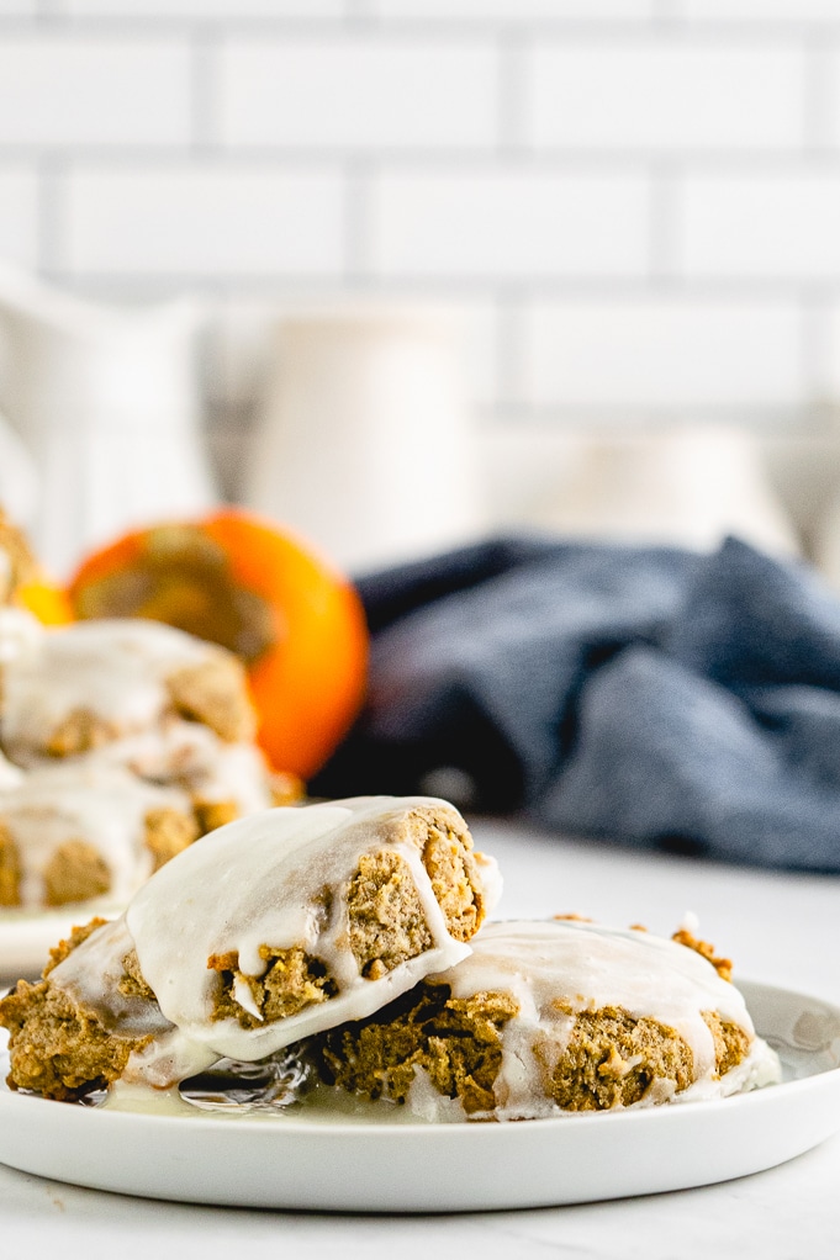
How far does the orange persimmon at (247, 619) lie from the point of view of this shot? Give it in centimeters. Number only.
66.5

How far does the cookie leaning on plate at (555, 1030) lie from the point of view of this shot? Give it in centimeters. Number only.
42.6

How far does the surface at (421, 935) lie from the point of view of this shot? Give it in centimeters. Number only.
42.6

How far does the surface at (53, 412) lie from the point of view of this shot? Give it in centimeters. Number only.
90.5

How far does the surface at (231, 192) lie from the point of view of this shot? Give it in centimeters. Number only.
96.9

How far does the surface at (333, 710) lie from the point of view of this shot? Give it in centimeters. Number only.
67.7

